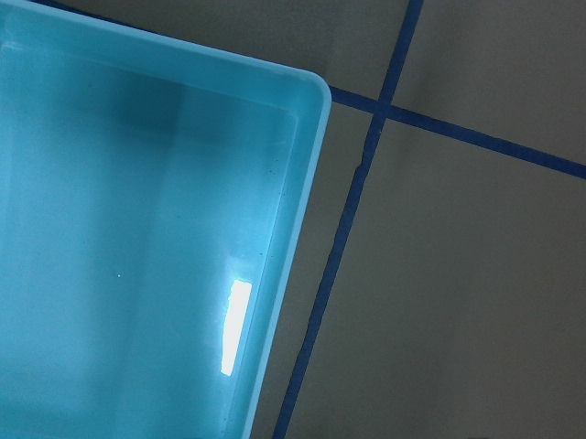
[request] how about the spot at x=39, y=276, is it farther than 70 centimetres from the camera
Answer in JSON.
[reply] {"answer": false}
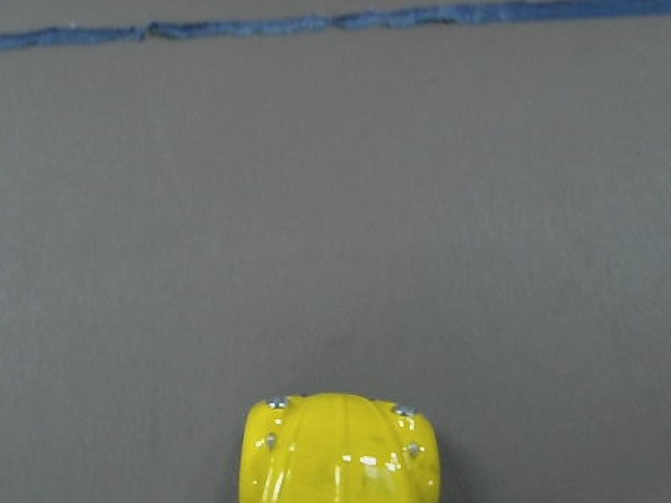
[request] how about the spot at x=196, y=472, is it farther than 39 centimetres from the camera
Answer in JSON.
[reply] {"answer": false}
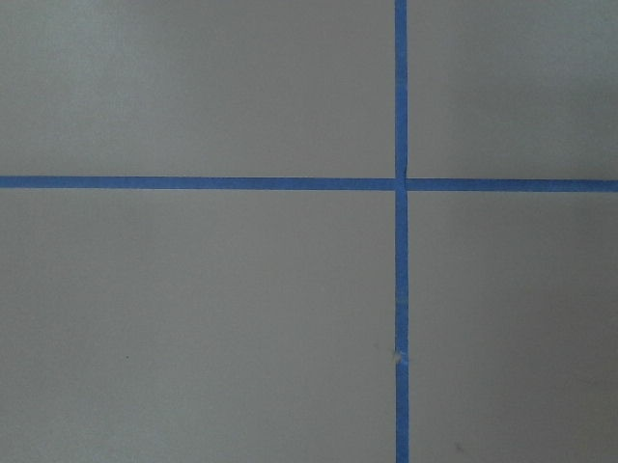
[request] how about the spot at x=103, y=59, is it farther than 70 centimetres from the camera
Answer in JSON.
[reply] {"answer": false}
